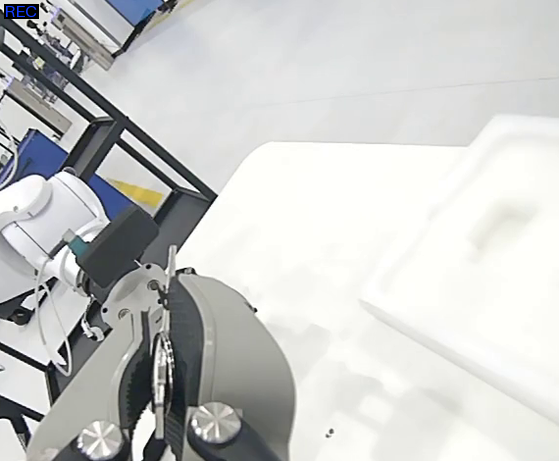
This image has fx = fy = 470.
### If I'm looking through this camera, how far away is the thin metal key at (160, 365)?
Approximately 11cm

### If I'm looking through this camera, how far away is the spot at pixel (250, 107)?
Approximately 243cm

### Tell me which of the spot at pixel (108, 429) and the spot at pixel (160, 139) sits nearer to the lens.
The spot at pixel (108, 429)

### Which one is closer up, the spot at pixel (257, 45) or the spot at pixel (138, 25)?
The spot at pixel (257, 45)

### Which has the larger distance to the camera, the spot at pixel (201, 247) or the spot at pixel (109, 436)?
The spot at pixel (201, 247)

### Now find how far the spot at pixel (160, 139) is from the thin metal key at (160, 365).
Approximately 318cm

